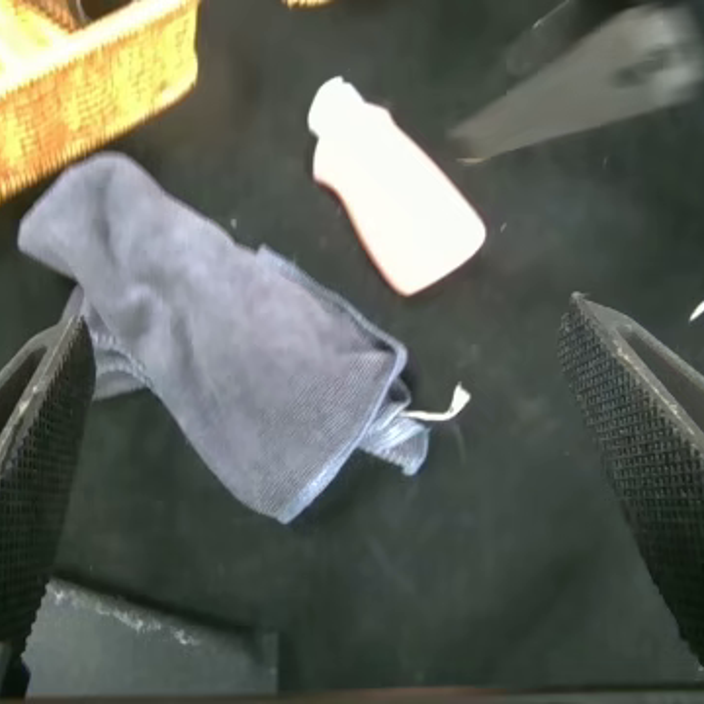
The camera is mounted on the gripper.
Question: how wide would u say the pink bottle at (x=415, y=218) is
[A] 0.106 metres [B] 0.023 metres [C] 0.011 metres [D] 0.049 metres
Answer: D

